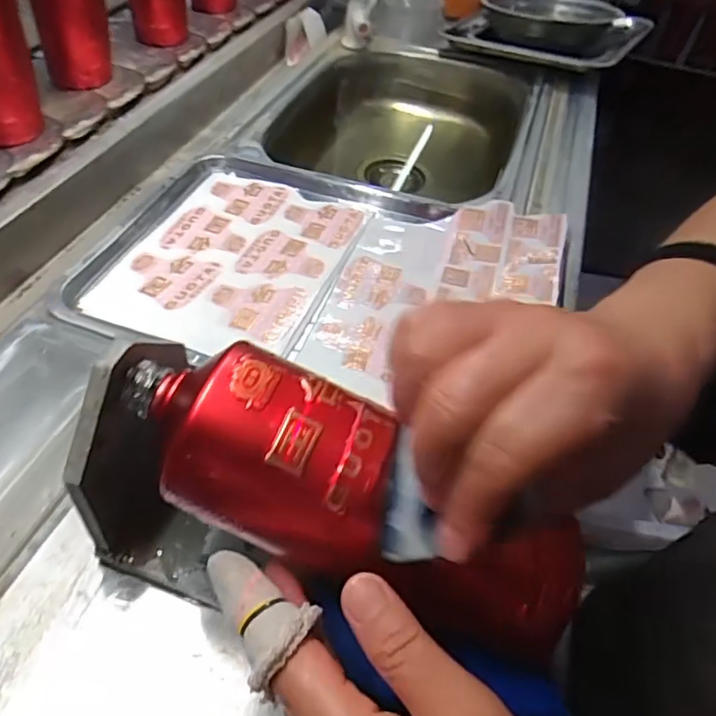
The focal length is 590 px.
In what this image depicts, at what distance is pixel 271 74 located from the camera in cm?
88.2

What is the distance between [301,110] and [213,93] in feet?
0.44

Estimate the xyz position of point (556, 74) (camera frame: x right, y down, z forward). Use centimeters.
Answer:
(28.3, -41.2, 86.1)

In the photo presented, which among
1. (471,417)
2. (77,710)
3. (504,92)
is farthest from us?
(504,92)

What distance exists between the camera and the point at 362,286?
518 mm

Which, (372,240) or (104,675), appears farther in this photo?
(372,240)

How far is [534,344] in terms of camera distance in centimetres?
20.2

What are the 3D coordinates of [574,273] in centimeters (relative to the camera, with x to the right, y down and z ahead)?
(19.2, -7.8, 54.7)

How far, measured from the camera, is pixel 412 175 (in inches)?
30.97

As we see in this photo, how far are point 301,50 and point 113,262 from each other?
1.937 feet

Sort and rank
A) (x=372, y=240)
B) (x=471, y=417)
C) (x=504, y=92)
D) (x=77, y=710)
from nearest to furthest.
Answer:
(x=471, y=417)
(x=77, y=710)
(x=372, y=240)
(x=504, y=92)

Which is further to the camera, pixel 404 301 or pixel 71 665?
pixel 404 301

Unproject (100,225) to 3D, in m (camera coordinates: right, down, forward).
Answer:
(-0.273, -0.142, 0.596)

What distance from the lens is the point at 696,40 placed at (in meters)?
2.07

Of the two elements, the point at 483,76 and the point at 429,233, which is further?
the point at 483,76

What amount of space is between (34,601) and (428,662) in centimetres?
23.0

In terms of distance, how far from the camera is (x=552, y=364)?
0.20m

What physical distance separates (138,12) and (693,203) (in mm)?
2073

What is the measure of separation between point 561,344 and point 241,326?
310 mm

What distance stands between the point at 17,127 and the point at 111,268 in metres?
0.22

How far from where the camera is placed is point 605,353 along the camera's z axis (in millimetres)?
196

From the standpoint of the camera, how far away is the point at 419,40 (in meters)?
0.94

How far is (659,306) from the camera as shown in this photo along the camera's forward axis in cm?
27.4
